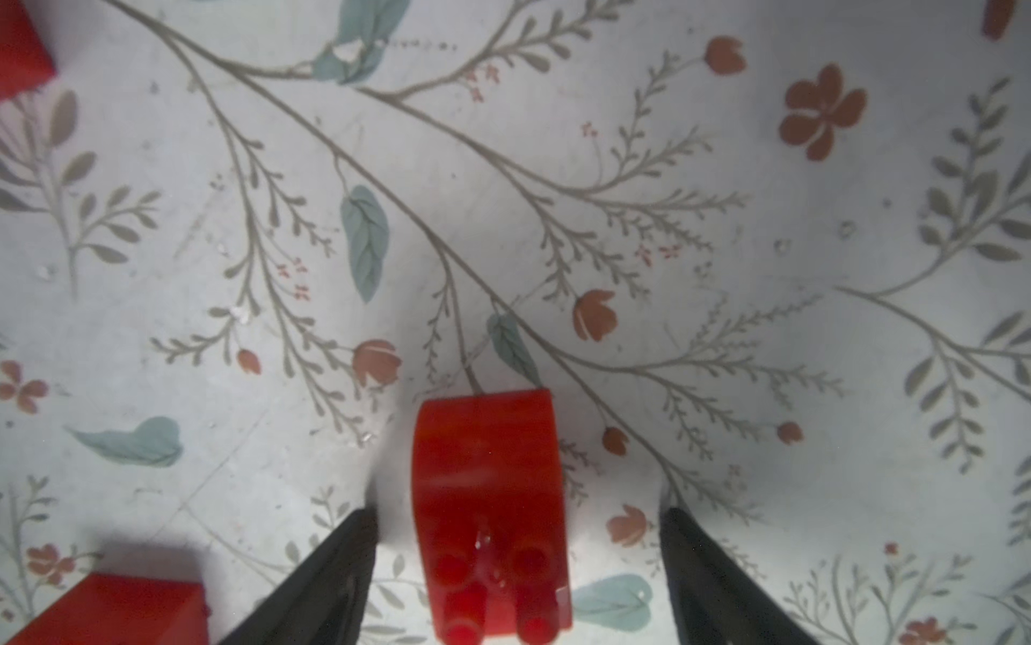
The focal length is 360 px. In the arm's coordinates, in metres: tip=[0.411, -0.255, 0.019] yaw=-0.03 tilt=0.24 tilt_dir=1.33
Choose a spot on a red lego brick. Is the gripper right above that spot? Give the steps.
Red lego brick: at (485, 460)
Spot straight below the gripper: (514, 526)
Offset right in the image ≈ -0.007 m
Offset up in the image ≈ 0.027 m
Image right, in the arm's axes = (cos(yaw), sin(yaw)) = (cos(-0.03), sin(-0.03)) = (1.000, -0.030)
Image up, in the arm's axes = (-sin(yaw), cos(yaw)) = (0.030, 1.000)
Move = offset right × image right + offset up × image up = -0.007 × (1.000, -0.030) + 0.027 × (0.030, 1.000) = (-0.006, 0.027) m
Target = tip + move = (0.411, -0.255) + (-0.006, 0.027) = (0.405, -0.228) m
Distance to move = √((-0.006)² + 0.027²) = 0.028 m
Lined up (within 0.02 m)? 0.028 ≥ 0.02, so no
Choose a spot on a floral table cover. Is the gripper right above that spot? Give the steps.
Floral table cover: at (689, 213)
Spot straight below the gripper: (514, 526)
Offset right in the image ≈ 0.039 m
Offset up in the image ≈ 0.074 m
Image right, in the arm's axes = (cos(yaw), sin(yaw)) = (cos(-0.03), sin(-0.03)) = (1.000, -0.030)
Image up, in the arm's axes = (-sin(yaw), cos(yaw)) = (0.030, 1.000)
Move = offset right × image right + offset up × image up = 0.039 × (1.000, -0.030) + 0.074 × (0.030, 1.000) = (0.041, 0.073) m
Target = tip + move = (0.411, -0.255) + (0.041, 0.073) = (0.452, -0.182) m
Distance to move = √(0.041² + 0.073²) = 0.084 m
Lined up (within 0.02 m)? 0.084 ≥ 0.02, so no
